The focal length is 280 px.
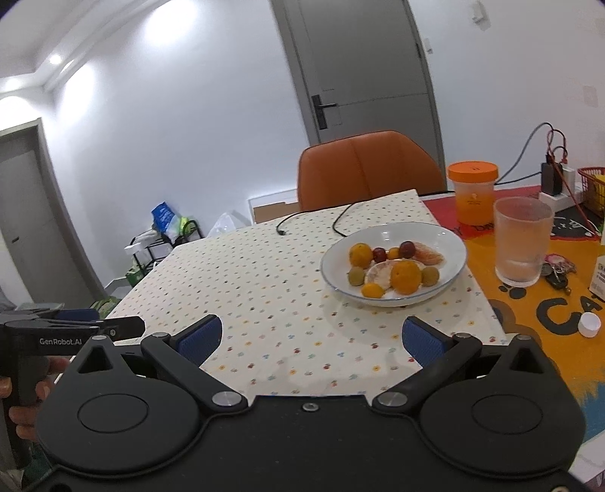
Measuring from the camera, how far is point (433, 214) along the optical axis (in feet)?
1.784

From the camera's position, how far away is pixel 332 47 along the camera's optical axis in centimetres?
143.1

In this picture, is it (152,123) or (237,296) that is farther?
(152,123)

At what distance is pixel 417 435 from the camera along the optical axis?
4.4cm

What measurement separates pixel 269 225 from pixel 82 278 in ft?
8.677

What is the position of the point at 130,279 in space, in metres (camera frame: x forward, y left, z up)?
(2.064, 1.550, -0.256)

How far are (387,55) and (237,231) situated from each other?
1.516m

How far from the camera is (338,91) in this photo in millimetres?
1561

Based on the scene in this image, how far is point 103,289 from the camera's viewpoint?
2.298m

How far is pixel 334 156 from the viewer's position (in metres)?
0.812

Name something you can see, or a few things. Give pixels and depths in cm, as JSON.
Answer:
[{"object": "white bowl", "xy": [452, 242], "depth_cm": 36.6}]

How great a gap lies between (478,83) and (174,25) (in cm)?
198.4

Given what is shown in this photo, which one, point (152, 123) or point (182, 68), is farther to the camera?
point (152, 123)

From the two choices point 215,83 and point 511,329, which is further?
point 215,83

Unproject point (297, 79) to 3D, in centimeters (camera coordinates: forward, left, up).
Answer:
(154.5, 8.8, 107.3)

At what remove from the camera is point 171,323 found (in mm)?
413

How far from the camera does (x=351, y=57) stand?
4.762 ft

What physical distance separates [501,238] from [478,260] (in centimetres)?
8.9
